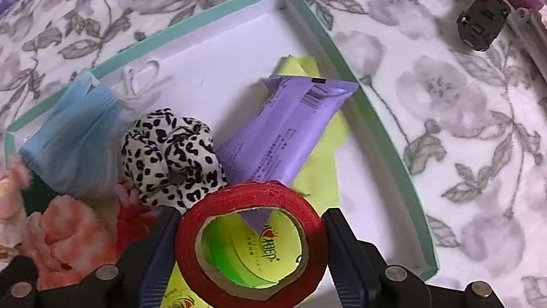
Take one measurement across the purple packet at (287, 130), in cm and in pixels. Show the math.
True span ≈ 3.7 cm
Opposite edges: (259, 110), (313, 148)
Span in pixels = sqrt((313 - 259)^2 + (148 - 110)^2) = 66 px
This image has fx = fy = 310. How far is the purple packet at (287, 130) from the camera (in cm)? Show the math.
Distance from the camera = focal length * true span / span in pixels = 310 * 3.7 / 66 = 17.4 cm
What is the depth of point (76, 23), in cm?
28.7
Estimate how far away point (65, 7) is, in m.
0.305
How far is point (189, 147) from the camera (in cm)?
16.4
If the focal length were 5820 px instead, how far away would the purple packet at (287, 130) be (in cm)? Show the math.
Distance from the camera = focal length * true span / span in pixels = 5820 * 3.7 / 66 = 326.3 cm
